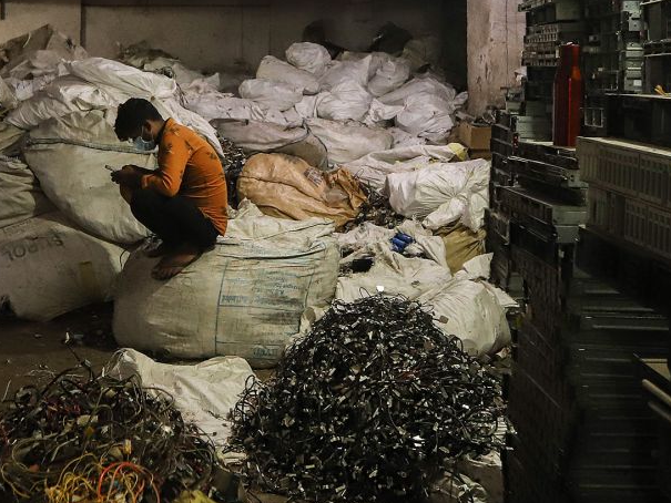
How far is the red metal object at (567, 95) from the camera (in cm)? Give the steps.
Endpoints: (569, 43), (565, 147)
Real size: about 29.4 cm
Size in the image = sqrt((569 - 565)^2 + (147 - 43)^2) = 104 px
Focal length: about 810 px
Distance from the camera = focal length * real size / size in the image = 810 * 29.4 / 104 = 229.0 cm
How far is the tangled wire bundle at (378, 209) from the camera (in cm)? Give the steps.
Endpoints: (354, 219), (403, 219)
Real size: about 31.2 cm
Size in the image = 403 - 354 = 49 px
Distance from the camera = focal length * real size / size in the image = 810 * 31.2 / 49 = 515.8 cm
